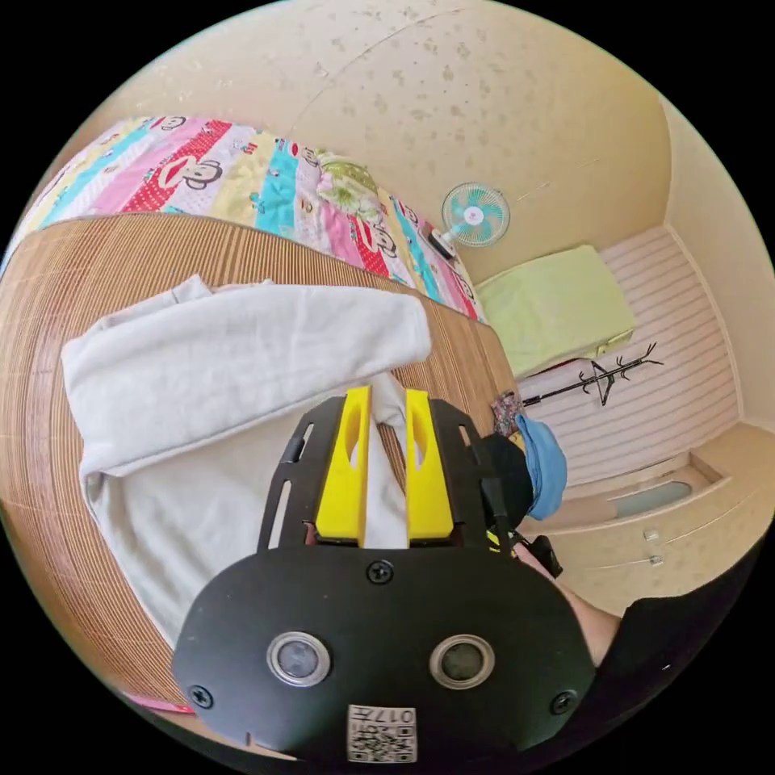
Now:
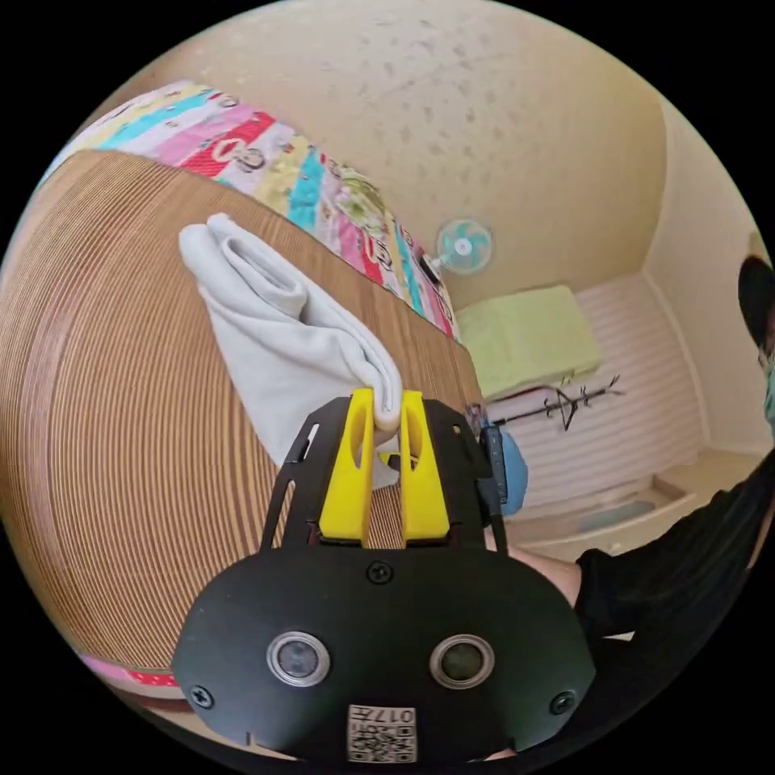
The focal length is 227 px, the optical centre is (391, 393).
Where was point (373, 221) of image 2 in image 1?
[365, 204]
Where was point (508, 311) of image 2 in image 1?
[532, 279]
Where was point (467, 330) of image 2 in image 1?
[491, 305]
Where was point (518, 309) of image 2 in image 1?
[543, 276]
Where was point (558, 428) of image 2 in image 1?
[595, 402]
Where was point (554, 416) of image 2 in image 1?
[590, 390]
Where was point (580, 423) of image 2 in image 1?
[618, 396]
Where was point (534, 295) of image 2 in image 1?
[559, 259]
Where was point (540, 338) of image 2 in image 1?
[570, 306]
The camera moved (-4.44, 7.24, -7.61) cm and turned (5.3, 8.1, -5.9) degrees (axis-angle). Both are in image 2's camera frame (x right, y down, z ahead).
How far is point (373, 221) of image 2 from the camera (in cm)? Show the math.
Match in image 1: (365, 204)
Lens distortion: too large to triangulate
Estimated depth ≈ 77.3 cm
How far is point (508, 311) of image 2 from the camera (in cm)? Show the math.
Match in image 1: (532, 279)
Lens distortion: too large to triangulate
Estimated depth ≈ 182.4 cm
